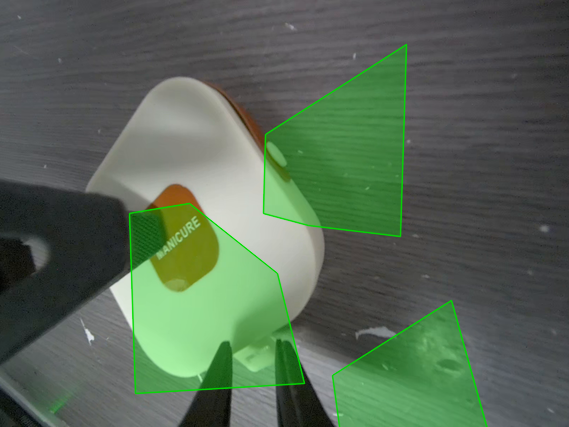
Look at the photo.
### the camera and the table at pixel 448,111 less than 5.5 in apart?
yes

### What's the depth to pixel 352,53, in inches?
3.8 in

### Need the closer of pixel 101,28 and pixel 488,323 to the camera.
pixel 488,323

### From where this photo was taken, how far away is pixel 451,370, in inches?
4.0 in

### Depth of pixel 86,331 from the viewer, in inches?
6.9 in

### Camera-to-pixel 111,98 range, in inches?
5.4 in

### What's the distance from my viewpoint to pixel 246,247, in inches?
3.6 in

